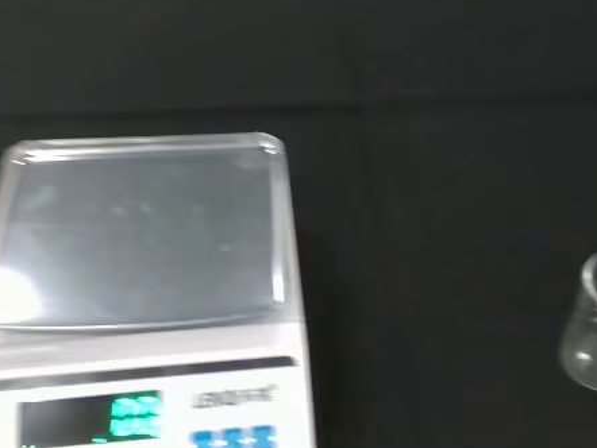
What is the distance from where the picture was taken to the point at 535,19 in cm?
81.8

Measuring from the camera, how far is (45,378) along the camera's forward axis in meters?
0.449

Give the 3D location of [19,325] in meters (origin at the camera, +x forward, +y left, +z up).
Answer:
(0.455, 0.153, -0.056)

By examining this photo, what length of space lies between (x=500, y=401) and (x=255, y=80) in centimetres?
37.1

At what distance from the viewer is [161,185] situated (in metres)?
0.535

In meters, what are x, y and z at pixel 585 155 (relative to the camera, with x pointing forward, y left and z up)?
(0.671, -0.232, 0.055)

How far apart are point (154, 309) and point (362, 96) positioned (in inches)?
13.20

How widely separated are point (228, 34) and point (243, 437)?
0.459 m

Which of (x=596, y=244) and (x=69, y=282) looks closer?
(x=69, y=282)

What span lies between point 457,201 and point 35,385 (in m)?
0.336

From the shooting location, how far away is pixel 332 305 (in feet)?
1.822

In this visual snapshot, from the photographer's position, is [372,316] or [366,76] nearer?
[372,316]

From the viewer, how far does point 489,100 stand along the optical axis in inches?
28.45

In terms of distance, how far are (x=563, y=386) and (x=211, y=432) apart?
0.222m

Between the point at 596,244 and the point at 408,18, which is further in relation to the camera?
the point at 408,18

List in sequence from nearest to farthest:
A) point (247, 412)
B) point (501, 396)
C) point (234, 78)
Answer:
point (247, 412), point (501, 396), point (234, 78)

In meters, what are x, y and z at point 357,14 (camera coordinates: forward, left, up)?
(0.821, -0.059, 0.210)

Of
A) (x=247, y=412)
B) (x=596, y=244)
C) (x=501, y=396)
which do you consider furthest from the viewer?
(x=596, y=244)

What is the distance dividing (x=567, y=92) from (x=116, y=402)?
0.489 metres

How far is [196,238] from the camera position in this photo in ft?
1.646

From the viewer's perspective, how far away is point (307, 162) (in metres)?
0.660

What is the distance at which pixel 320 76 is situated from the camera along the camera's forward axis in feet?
2.445

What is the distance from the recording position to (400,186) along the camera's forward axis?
2.103 ft
